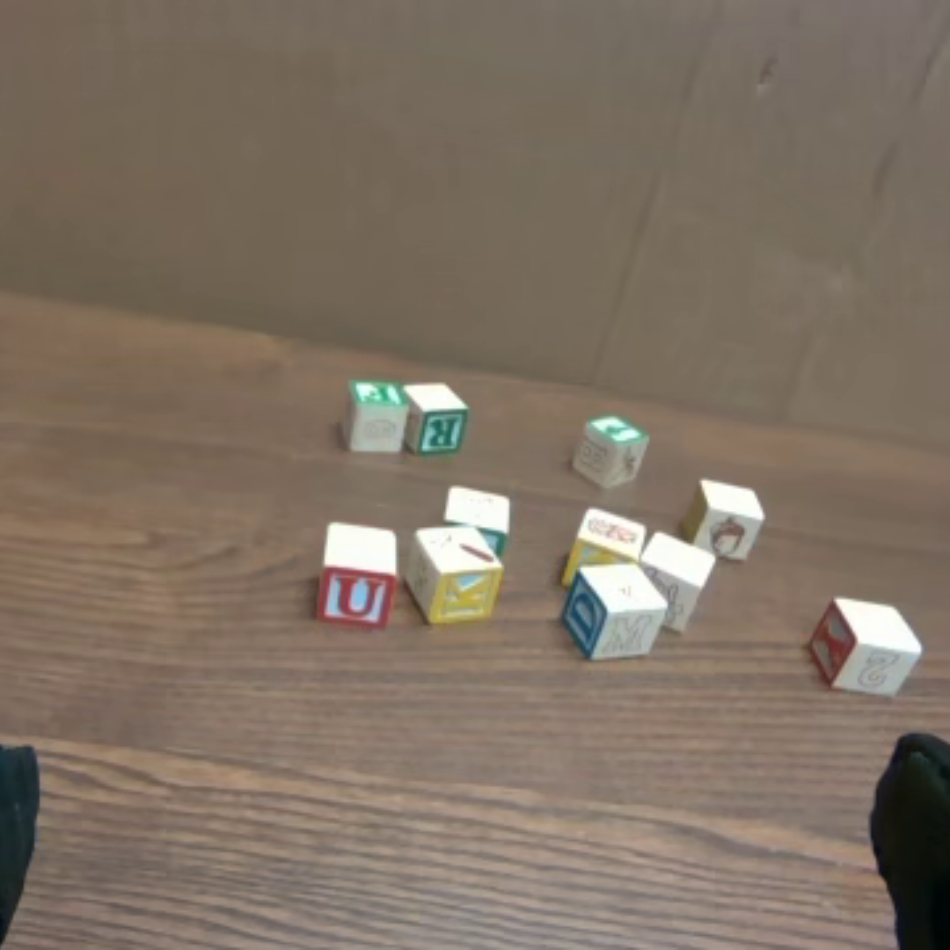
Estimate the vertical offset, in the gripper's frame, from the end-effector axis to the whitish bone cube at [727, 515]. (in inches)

down by 5.6 in

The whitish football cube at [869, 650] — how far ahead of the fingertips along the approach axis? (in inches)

9.1 in

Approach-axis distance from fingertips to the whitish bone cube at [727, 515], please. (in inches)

12.7 in

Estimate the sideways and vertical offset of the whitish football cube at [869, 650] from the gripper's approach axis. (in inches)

right by 7.7 in, down by 6.3 in

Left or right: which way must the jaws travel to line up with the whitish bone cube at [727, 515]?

right

